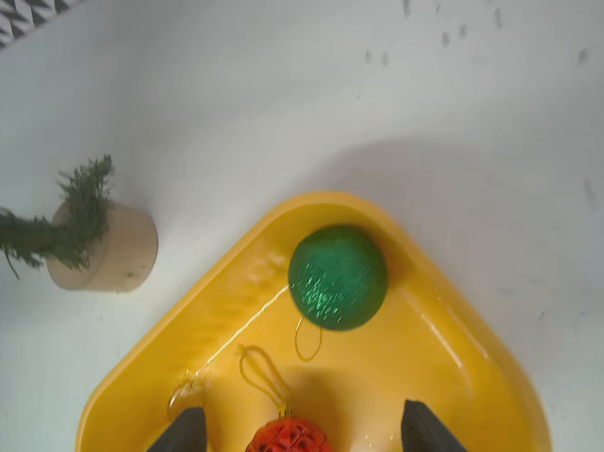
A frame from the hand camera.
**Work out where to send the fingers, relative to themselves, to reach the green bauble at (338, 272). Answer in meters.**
0.03 m to the right, 0.01 m up, 0.07 m forward.

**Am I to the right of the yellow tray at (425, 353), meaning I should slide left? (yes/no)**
No.

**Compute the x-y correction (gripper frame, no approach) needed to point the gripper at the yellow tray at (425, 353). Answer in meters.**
0.09 m to the right, 0.05 m down.

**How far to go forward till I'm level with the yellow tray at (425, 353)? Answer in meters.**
0.08 m.

